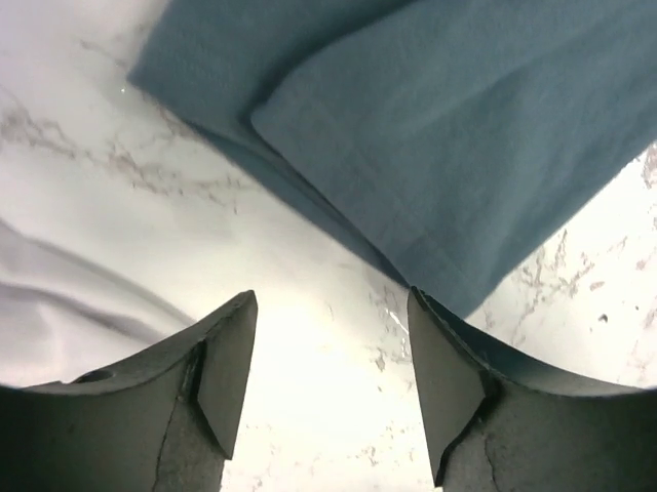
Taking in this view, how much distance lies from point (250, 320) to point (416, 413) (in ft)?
0.58

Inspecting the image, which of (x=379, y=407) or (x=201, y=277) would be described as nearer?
(x=201, y=277)

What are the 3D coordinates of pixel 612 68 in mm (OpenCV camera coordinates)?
(121, -78, 173)

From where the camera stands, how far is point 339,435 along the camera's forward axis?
256 millimetres

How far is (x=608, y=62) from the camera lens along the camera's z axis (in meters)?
0.17

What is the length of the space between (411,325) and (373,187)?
0.06m

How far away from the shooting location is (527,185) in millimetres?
188

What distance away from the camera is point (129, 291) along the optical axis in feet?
0.55

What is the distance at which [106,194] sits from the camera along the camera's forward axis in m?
0.15

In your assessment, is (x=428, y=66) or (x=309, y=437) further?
(x=309, y=437)

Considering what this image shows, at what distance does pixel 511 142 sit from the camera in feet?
0.57

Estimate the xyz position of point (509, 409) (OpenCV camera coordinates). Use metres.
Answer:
(0.026, 0.024, 0.060)

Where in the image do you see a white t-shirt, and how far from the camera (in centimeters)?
(62,308), 15.2 centimeters

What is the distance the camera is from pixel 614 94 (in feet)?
0.59

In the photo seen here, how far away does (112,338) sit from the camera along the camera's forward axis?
16.0 centimetres

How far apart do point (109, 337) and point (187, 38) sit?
116 mm

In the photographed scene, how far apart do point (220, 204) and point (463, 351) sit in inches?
4.42

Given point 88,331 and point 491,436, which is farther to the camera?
point 88,331
